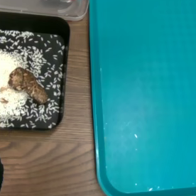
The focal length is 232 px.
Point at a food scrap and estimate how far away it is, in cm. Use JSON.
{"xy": [28, 84], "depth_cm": 34.3}
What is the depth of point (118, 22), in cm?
43.4
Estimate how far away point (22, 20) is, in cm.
38.0
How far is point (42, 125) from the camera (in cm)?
35.4
